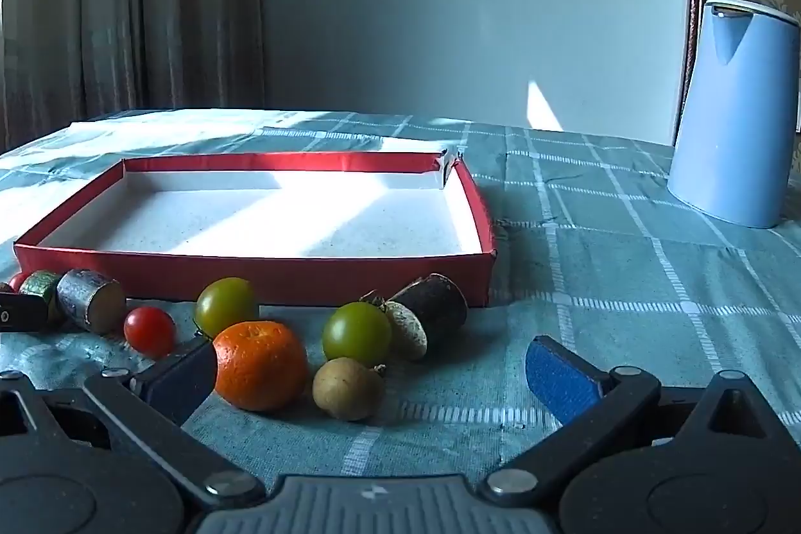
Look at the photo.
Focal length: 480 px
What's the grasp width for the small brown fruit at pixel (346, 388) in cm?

3.0

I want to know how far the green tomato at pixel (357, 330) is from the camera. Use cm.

21.5

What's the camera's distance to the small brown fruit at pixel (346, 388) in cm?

18.8

